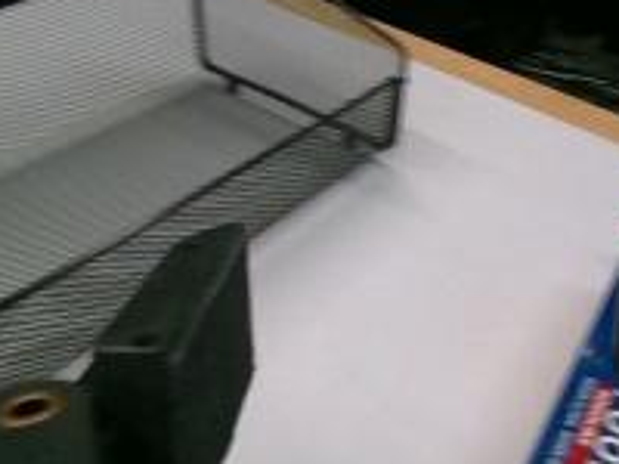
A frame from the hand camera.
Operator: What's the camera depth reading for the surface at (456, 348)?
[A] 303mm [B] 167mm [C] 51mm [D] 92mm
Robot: [A] 303mm
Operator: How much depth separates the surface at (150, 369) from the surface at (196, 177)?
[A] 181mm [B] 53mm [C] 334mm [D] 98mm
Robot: [C] 334mm
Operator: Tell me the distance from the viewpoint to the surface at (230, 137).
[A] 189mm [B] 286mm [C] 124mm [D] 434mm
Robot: [D] 434mm
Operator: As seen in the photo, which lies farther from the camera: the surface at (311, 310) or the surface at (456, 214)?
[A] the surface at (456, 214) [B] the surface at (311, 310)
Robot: [A] the surface at (456, 214)
